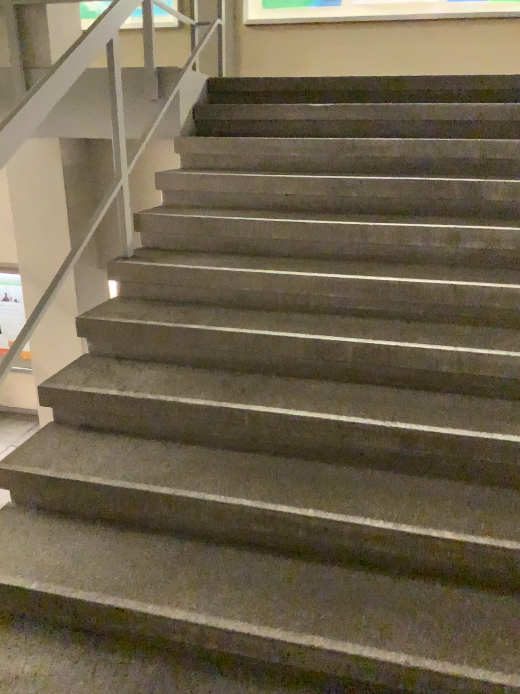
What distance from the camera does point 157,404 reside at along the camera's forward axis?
1948 millimetres

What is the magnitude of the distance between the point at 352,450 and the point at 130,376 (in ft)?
2.82

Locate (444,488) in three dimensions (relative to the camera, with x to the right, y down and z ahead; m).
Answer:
(0.56, 0.45, 1.73)

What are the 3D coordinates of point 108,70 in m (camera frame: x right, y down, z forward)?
(-0.56, -1.00, 2.12)

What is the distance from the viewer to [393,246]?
2428mm

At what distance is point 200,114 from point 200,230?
97cm

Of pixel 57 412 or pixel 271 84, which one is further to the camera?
pixel 271 84

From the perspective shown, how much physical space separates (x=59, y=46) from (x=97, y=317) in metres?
1.84

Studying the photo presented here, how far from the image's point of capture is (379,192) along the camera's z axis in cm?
268

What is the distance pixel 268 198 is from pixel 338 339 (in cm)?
97

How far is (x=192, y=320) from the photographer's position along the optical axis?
224cm

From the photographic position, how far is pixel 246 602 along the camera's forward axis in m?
1.52

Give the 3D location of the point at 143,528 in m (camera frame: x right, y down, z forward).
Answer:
(-0.36, 0.59, 1.78)

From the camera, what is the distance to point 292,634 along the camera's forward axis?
4.67 ft

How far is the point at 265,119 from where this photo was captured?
316 cm

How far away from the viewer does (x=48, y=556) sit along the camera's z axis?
65.7 inches

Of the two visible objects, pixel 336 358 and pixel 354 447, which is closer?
pixel 354 447

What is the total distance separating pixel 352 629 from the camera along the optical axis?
4.69 feet

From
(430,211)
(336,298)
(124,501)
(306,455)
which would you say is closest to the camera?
(124,501)

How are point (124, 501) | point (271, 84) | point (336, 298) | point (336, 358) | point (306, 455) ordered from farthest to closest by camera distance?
point (271, 84) → point (336, 298) → point (336, 358) → point (306, 455) → point (124, 501)

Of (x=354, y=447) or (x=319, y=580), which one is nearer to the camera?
(x=319, y=580)

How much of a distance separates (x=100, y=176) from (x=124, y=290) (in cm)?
143

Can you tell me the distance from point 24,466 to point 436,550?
4.19 ft
